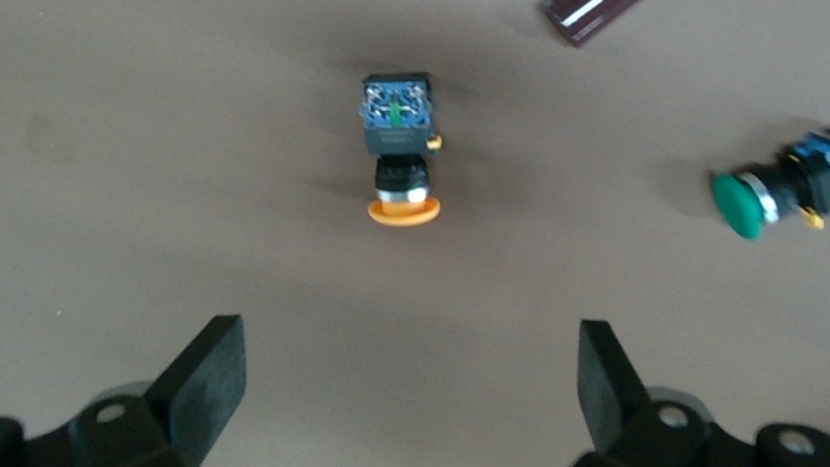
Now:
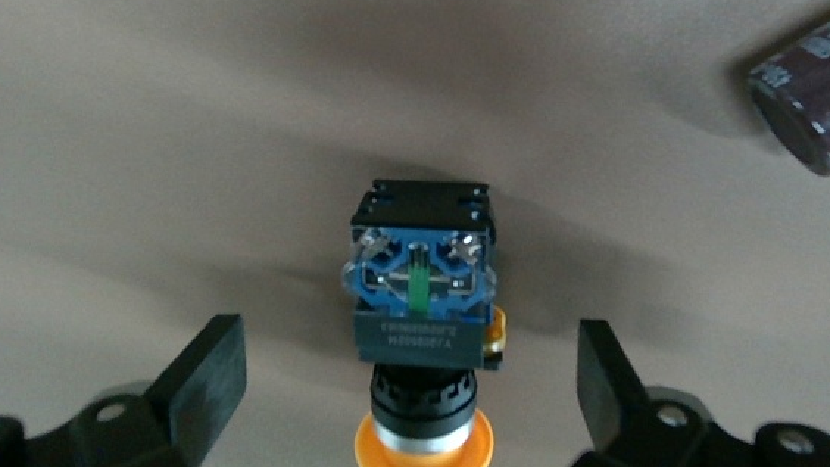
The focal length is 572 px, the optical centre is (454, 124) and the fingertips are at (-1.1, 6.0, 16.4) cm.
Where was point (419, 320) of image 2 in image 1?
[396, 128]
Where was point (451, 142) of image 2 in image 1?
[407, 54]
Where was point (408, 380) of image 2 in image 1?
[393, 163]
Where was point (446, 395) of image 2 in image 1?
[412, 171]
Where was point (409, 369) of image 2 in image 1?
[393, 156]
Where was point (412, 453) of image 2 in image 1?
[397, 201]
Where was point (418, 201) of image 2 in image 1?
[393, 76]
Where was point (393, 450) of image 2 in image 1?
[388, 201]
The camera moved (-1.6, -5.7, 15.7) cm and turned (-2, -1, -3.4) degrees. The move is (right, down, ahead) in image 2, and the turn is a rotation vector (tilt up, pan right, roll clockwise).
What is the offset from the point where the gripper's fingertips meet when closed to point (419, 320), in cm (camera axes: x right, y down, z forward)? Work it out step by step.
Match in image 1: (396, 128)
Lens distortion: small
Without the rotation = (396, 128) rotated by (2, 1, 3.4) degrees = (406, 105)
Shift in y = 105 - 320 = -215 px
Pixels from centre = 105 - 124 = -19 px
Depth = (focal length * move down - pixels from centre * move ahead) / shift = (572 * (-5.7) - (-19) * 15.7) / (-215) = (-3260.4 - (-298.3)) / (-215) = -2962.1 / (-215) = 13.8 cm
Right of the camera = (x - centre x) * depth / focal length = (419 - 454) * 13.8 / 572 = -0.8 cm
Down from the camera = (y - centre y) * depth / focal length = (320 - 124) * 13.8 / 572 = 4.7 cm
From the fingertips = (right, down, depth) - fingertips = (-0.8, 4.7, 13.8) - (-1.1, 6.0, 16.4) = (0.3, -1.3, -2.6) cm
Would the fingertips close on that exact spot? maybe
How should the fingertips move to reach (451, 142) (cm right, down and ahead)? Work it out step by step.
Match in image 1: (407, 54)
Lens distortion: small
Without the rotation = (407, 54) rotated by (2, 1, 3.4) degrees = (422, 31)
Shift in y = 31 - 142 = -111 px
Pixels from centre = 31 - 124 = -93 px
Depth = (focal length * move down - pixels from centre * move ahead) / shift = (572 * (-5.7) - (-93) * 15.7) / (-111) = (-3260.4 - (-1460.1)) / (-111) = -1800.3 / (-111) = 16.2 cm
Right of the camera = (x - centre x) * depth / focal length = (451 - 454) * 16.2 / 572 = -0.1 cm
Down from the camera = (y - centre y) * depth / focal length = (142 - 124) * 16.2 / 572 = 0.5 cm
From the fingertips = (right, down, depth) - fingertips = (-0.1, 0.5, 16.2) - (-1.1, 6.0, 16.4) = (1.0, -5.5, -0.2) cm
Would the fingertips close on that exact spot? no
